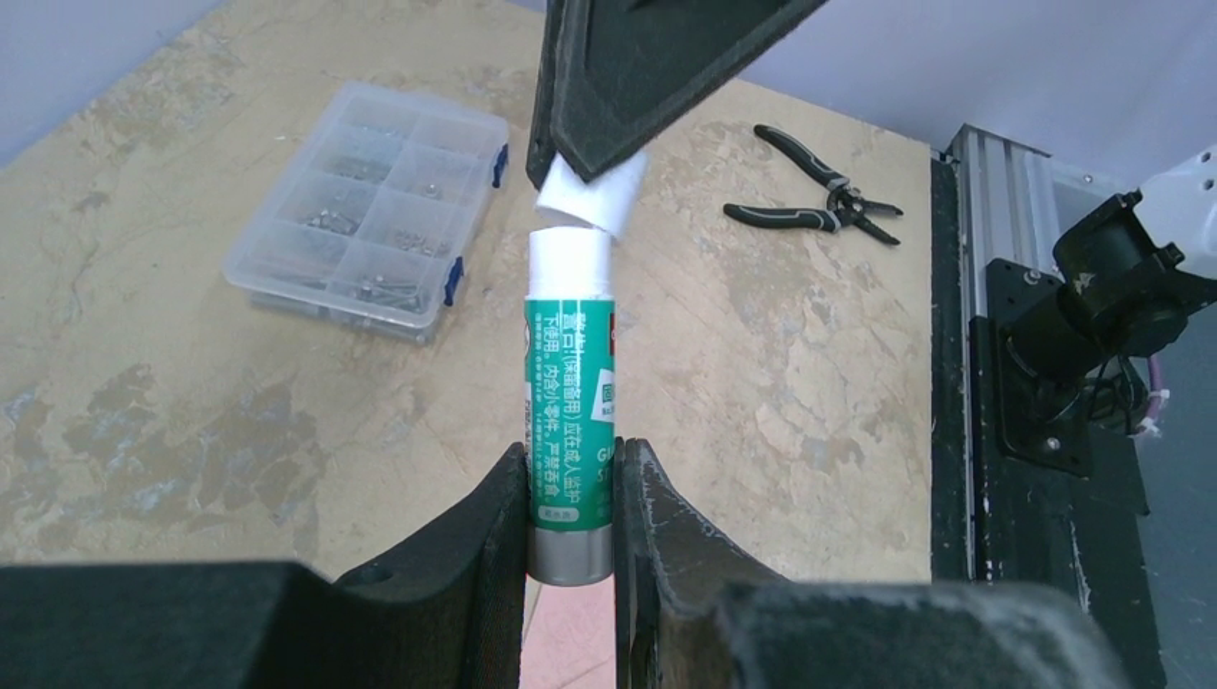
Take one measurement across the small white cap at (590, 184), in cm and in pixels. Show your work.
True span ≈ 1.9 cm
Endpoints: (548, 173), (635, 197)
Apparent span = √((635 − 548)² + (197 − 173)²) = 90 px
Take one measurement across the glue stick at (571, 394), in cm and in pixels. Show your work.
True span ≈ 8.3 cm
Endpoints: (556, 585), (589, 184)
Apparent span = √((589 − 556)² + (585 − 184)²) = 402 px
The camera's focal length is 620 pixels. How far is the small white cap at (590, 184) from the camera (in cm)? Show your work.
Distance from the camera = focal length × true span ÷ apparent span = 620 × 1.9 ÷ 90 = 13.1 cm
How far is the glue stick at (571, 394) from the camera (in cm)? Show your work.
Distance from the camera = focal length × true span ÷ apparent span = 620 × 8.3 ÷ 402 = 12.8 cm
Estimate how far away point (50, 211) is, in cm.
42.7
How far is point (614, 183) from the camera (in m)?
0.129
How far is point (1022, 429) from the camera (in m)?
0.460
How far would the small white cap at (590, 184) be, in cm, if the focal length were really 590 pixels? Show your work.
Distance from the camera = focal length × true span ÷ apparent span = 590 × 1.9 ÷ 90 = 12.5 cm
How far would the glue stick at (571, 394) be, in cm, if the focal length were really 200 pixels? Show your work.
Distance from the camera = focal length × true span ÷ apparent span = 200 × 8.3 ÷ 402 = 4.1 cm
